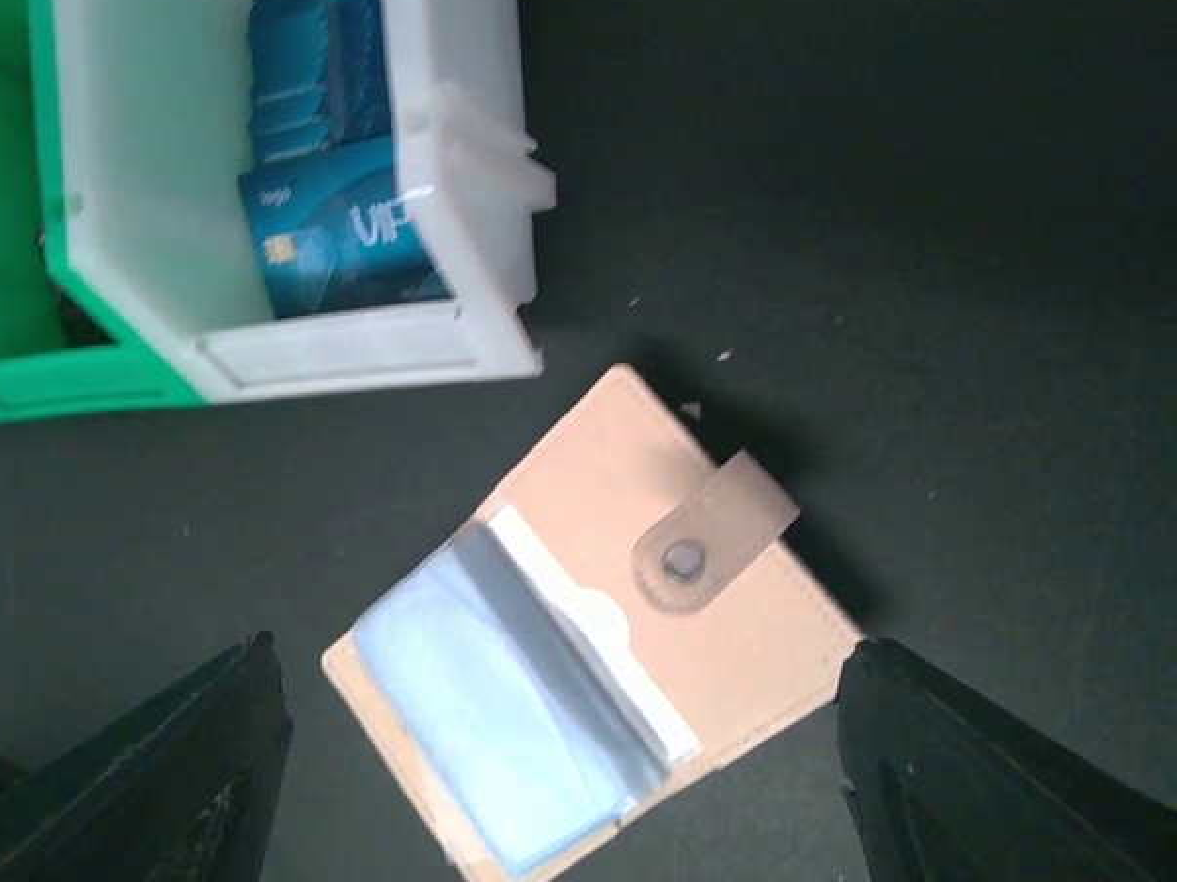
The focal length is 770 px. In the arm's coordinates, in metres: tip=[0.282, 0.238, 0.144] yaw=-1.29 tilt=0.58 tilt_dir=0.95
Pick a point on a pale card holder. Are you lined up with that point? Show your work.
Pale card holder: at (647, 547)
Going straight down, the gripper lands at: (712, 548)
Offset right in the image ≈ -0.016 m
Offset up in the image ≈ 0.000 m
Image right, in the arm's axes = (cos(yaw), sin(yaw)) = (cos(-1.29), sin(-1.29)) = (0.277, -0.961)
Image up, in the arm's axes = (-sin(yaw), cos(yaw)) = (0.961, 0.277)
Move = offset right × image right + offset up × image up = -0.016 × (0.277, -0.961) + 0.000 × (0.961, 0.277) = (-0.004, 0.015) m
Target = tip + move = (0.282, 0.238) + (-0.004, 0.015) = (0.278, 0.253) m
Distance to move = √((-0.004)² + 0.015²) = 0.016 m
Lined up (within 0.02 m)? 0.016 < 0.02, so yes
